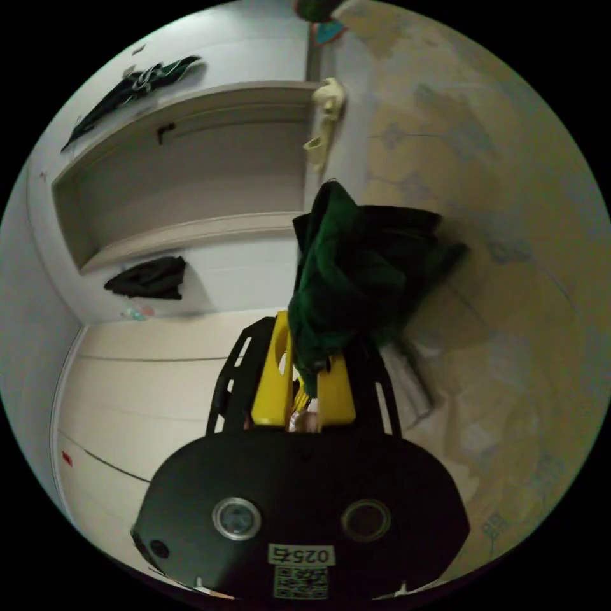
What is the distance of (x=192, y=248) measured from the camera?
113.1 centimetres

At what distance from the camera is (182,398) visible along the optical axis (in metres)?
1.048

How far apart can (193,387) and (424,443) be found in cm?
141.4

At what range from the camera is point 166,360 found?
1.213 m

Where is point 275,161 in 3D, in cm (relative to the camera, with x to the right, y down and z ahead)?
(-24.1, -113.0, 104.6)

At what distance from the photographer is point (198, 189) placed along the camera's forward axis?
1.057 metres

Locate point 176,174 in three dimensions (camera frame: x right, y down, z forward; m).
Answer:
(-1.014, -1.074, 0.910)

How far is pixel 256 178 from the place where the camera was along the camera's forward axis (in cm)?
111.7

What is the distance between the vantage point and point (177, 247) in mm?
1095

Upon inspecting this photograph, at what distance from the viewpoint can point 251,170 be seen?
3.485 ft

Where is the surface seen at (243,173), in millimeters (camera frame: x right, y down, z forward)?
(-486, -1055, 1067)

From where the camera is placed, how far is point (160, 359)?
1.207 meters

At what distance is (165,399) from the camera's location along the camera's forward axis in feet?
3.329

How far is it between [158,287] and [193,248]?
1.369 ft

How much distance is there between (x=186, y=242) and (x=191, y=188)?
46.3cm

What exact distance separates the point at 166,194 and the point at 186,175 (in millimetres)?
235

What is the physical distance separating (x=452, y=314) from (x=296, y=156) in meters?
1.460
